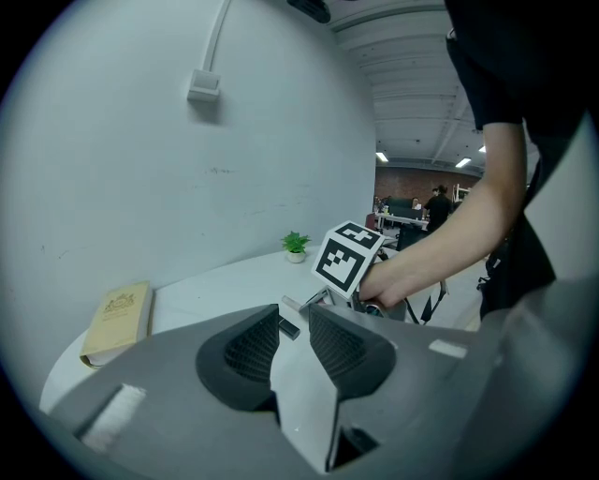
How much distance separates the camera from the spot at column 362, row 270? No need to be exact. Use a full sentence. The scene depth at the spot at column 362, row 270 is 0.15m.
For my depth test, please say which of the spot at column 411, row 303 and the spot at column 276, row 158 is the farther object. Use a full sentence. Comparing the spot at column 411, row 303 with the spot at column 276, row 158, the object at greater depth is the spot at column 276, row 158.
Please tell me the depth of the spot at column 177, row 230 as seen from the camera. No need to be exact. Use a full sentence. The spot at column 177, row 230 appears at a camera distance of 0.33m.
I need the actual distance from the spot at column 296, row 218 to the spot at column 362, row 270, not the on-screen one. No need to be exact. Use a full sentence. A string stretched from the spot at column 296, row 218 to the spot at column 362, row 270 would measure 0.57m.
What distance is the spot at column 321, row 128 from the camera at? No need to be exact. Use a full sentence. The spot at column 321, row 128 has a depth from the camera of 0.70m.
Along the camera's viewing axis, how much farther is the spot at column 399, row 214 than the spot at column 296, row 218? No need to be exact. Use a full sentence. The spot at column 399, row 214 sits deeper in the scene than the spot at column 296, row 218, by 2.46m.
Can you estimate how far the spot at column 321, row 128 is from the spot at column 177, row 230? No need to be exact. Use a full sentence. Between the spot at column 177, row 230 and the spot at column 321, row 128, the distance is 0.86m.
